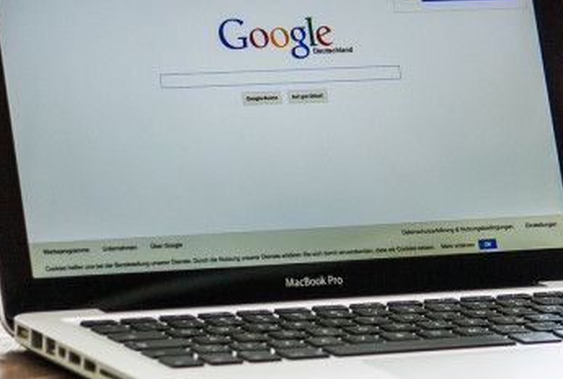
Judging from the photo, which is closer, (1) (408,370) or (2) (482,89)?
(1) (408,370)

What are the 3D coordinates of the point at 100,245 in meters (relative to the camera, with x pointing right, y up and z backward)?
(-0.13, -0.04, -1.93)

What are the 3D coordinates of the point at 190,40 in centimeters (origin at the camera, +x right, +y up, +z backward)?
(-7, 12, -203)

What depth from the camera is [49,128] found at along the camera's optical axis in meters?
1.96

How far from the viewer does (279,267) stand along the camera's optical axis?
6.47ft

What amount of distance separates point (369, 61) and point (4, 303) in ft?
1.23

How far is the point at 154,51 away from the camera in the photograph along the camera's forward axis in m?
2.01

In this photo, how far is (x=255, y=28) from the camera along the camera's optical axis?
2.05 meters

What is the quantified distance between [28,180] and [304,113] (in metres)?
0.24

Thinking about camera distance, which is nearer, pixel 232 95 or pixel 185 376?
pixel 185 376

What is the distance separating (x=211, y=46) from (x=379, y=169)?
0.16 m

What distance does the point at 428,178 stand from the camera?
6.73ft

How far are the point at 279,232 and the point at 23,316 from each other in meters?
0.23

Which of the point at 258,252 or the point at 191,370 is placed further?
the point at 258,252

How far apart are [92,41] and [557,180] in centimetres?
39

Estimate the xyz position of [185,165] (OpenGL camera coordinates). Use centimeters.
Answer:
(-7, 2, -198)

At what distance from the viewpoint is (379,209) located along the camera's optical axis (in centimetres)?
203

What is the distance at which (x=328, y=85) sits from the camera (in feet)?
6.75

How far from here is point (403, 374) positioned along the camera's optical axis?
1.67 meters

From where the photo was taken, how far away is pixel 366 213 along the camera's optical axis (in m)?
2.03

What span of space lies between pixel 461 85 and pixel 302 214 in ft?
0.58
